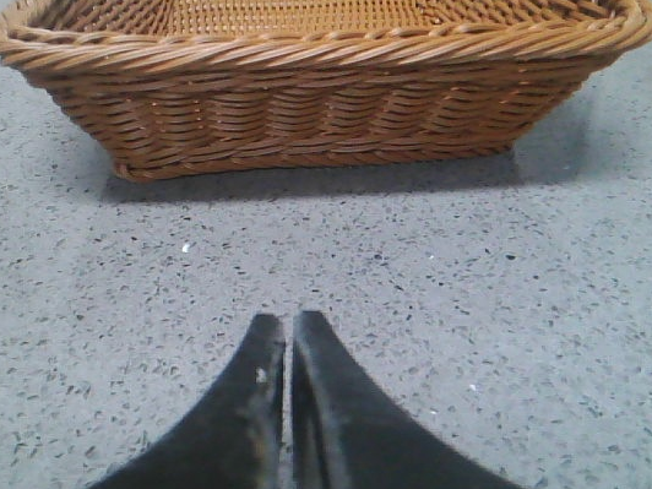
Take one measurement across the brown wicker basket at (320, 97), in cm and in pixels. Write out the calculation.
True size ≈ 20.9 cm
Edges: (0, 62), (614, 62)
Size in pixels = 614 - 0 = 614 px
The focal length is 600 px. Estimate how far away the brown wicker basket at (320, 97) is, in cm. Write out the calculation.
Distance = focal length · true size / size in pixels = 600 · 20.9 / 614 = 20.4 cm
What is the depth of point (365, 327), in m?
0.184
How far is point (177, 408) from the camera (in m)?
0.162
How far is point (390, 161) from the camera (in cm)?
25.7
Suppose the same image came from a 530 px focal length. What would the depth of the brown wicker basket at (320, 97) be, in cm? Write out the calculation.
Distance = focal length · true size / size in pixels = 530 · 20.9 / 614 = 18.0 cm
